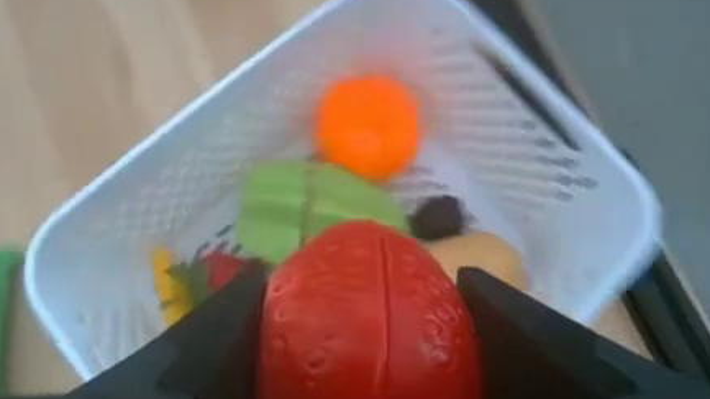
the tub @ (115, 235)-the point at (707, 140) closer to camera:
the tub @ (115, 235)
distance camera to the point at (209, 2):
11.8 inches
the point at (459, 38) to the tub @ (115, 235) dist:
6.4 inches
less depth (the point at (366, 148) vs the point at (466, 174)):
the point at (366, 148)
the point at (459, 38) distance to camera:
8.8 inches
